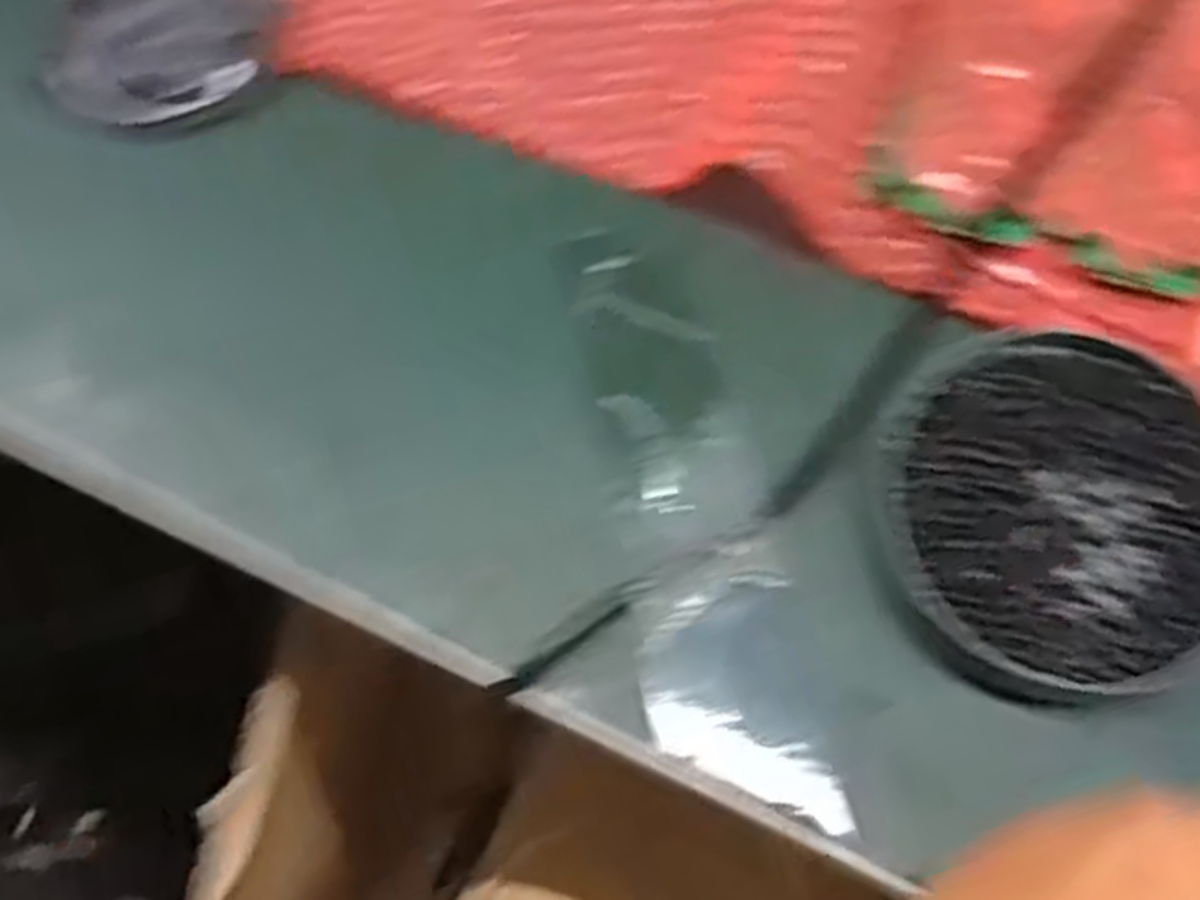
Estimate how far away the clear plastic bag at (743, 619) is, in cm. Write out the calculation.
Endpoints: (607, 237), (770, 810)
Physical size ≈ 18.6 cm
Apparent size = √((770 - 607)² + (810 - 237)²) = 596 px
Focal length ≈ 1260 px
Depth = focal length · physical size / apparent size = 1260 · 18.6 / 596 = 39.3 cm
